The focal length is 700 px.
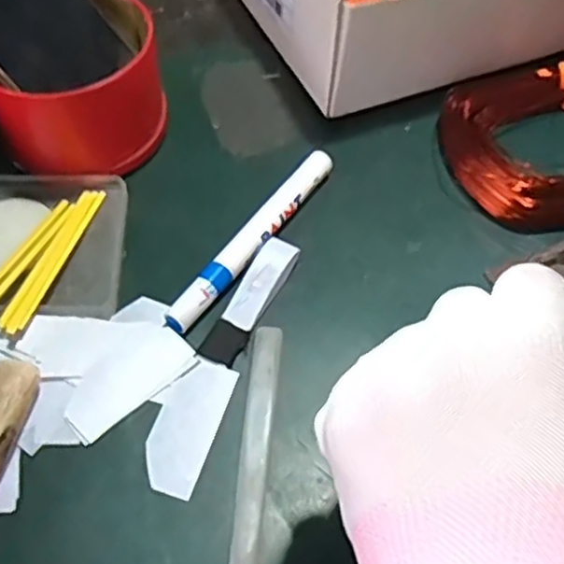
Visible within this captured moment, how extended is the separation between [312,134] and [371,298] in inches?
5.07

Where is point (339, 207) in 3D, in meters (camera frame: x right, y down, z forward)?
(0.033, -0.043, 0.414)

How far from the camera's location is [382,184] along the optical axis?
0.430 m

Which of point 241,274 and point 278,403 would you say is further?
point 241,274

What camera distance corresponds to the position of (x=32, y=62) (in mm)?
399

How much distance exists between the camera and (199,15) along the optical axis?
52.7 cm

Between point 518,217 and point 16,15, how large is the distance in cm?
30.7

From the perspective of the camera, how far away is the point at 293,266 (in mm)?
384

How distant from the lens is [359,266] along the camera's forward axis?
39.4 cm

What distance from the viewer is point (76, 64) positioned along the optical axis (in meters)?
0.412

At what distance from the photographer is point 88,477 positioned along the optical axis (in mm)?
315

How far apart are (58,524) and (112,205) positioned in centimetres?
19.0

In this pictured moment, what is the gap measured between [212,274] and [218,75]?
172mm

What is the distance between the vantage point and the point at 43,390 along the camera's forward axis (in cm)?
33.5

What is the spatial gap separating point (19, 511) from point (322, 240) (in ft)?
0.702

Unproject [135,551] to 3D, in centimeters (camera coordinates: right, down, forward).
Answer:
(-6.4, 11.9, 29.4)

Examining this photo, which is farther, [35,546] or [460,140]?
[460,140]

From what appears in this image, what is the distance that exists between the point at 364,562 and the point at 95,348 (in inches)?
7.57

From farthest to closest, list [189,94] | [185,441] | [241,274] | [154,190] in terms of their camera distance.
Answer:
[189,94], [154,190], [241,274], [185,441]

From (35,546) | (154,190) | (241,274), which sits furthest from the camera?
(154,190)

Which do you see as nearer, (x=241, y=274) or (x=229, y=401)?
(x=229, y=401)

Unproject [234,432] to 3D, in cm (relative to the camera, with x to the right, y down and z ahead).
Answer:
(-2.3, 7.3, 33.1)

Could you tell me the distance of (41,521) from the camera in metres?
0.302
